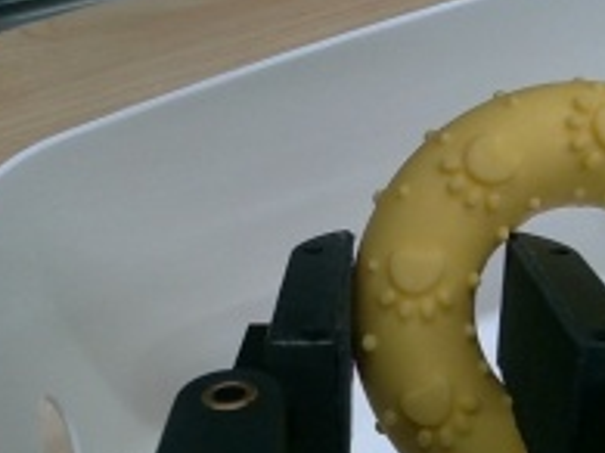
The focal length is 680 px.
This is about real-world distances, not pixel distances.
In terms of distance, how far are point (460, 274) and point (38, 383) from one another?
142mm

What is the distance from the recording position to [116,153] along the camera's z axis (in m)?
0.183

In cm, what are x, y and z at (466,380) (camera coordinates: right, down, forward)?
(2.2, 2.0, 8.8)

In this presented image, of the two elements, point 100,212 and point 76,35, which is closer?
point 100,212

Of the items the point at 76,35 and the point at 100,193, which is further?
the point at 76,35

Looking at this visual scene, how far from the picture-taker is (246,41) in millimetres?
368

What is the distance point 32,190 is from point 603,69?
184 mm

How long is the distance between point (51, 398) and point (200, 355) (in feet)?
0.305

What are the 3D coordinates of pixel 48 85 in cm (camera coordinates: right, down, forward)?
(-13.1, -7.3, 36.5)

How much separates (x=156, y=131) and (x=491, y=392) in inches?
4.82

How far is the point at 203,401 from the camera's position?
0.068 meters

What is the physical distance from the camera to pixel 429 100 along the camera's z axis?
0.696ft

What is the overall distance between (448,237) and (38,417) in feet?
0.453

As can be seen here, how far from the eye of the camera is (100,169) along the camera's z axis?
185 mm

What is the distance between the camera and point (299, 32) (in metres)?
0.369

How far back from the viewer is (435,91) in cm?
21.0

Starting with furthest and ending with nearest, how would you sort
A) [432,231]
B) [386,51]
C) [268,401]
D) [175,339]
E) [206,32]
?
1. [206,32]
2. [175,339]
3. [386,51]
4. [432,231]
5. [268,401]

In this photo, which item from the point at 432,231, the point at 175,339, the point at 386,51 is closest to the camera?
the point at 432,231

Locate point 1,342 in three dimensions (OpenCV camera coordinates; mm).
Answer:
(-75, 29, 175)

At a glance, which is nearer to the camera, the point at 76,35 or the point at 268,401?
the point at 268,401

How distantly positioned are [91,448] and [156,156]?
0.095 meters

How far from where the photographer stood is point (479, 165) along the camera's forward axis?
0.087m

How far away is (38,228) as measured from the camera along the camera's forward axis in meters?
0.188
